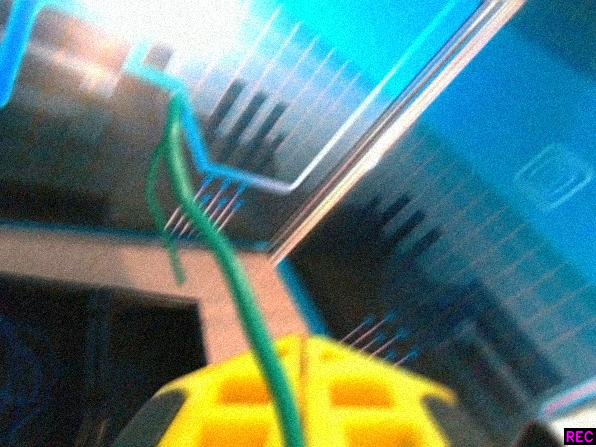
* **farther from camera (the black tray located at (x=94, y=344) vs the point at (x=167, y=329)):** the point at (x=167, y=329)
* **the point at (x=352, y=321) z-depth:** 71.7 cm
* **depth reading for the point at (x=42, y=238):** 48.4 cm
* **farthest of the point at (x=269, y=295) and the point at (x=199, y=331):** the point at (x=269, y=295)
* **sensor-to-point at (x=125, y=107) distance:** 44.0 cm
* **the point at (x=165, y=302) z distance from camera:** 43.5 cm
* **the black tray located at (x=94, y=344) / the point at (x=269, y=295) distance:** 38.6 cm
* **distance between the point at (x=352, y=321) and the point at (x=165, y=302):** 40.1 cm
